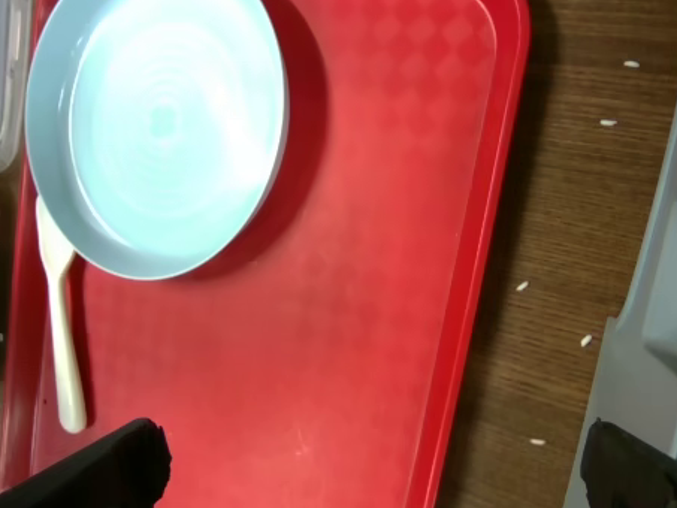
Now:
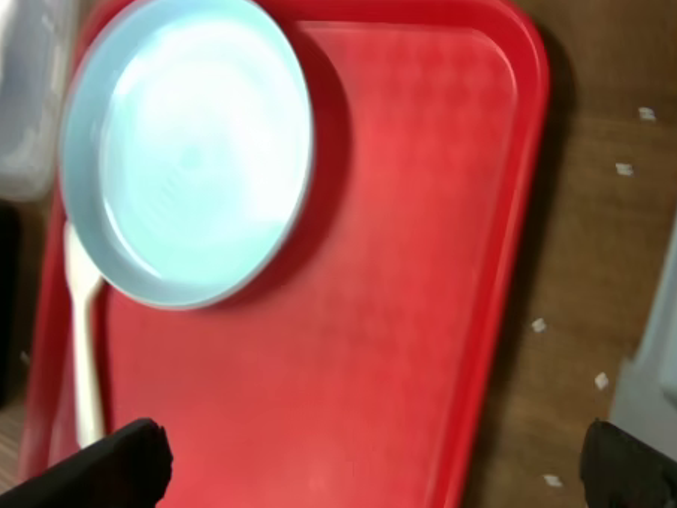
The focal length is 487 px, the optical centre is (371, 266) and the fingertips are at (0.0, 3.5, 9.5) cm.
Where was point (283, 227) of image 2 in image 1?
[260, 196]
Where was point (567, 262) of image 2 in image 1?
[549, 219]
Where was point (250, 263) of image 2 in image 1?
[225, 233]
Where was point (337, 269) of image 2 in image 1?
[315, 238]
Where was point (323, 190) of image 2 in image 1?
[299, 153]
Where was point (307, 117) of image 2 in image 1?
[279, 76]
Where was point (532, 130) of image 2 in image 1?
[513, 85]
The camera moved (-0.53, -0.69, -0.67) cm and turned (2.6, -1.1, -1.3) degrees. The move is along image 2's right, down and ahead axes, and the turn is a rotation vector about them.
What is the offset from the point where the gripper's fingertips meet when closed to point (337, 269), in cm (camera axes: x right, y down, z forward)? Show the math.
Match in image 1: (315, 238)
Lens distortion: small, but the parallax is too slight for a reliable depth
Estimated depth ≈ 26.5 cm
Right of the camera = (x − centre x) × depth / focal length = (337 − 371) × 26.5 / 487 = -1.9 cm
Down from the camera = (y − centre y) × depth / focal length = (269 − 266) × 26.5 / 487 = 0.2 cm
Offset = (right, down, depth) − fingertips = (-1.9, 0.2, 26.5) − (0.0, 3.5, 9.5) = (-1.9, -3.3, 17.0) cm
Between the fingers? no
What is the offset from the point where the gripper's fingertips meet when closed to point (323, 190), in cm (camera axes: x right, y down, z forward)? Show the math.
Match in image 1: (299, 153)
Lens distortion: small
Corrected for the turn = (299, 153) rotated by (-2.6, 1.1, 1.3) degrees = (311, 175)
Shift in y = 175 − 190 = -15 px
Pixels from centre = 175 − 266 = -91 px
Depth = (focal length × move down − pixels from centre × move ahead) / shift = (487 × (-0.69) − (-91) × (-0.67)) / (-15) = (-336.03 − 60.97) / (-15) = -397 / (-15) = 26.5 cm
Right of the camera = (x − centre x) × depth / focal length = (323 − 371) × 26.5 / 487 = -2.6 cm
Down from the camera = (y − centre y) × depth / focal length = (190 − 266) × 26.5 / 487 = -4.1 cm
Offset = (right, down, depth) − fingertips = (-2.6, -4.1, 26.5) − (0.0, 3.5, 9.5) = (-2.6, -7.6, 17.0) cm
Between the fingers? no
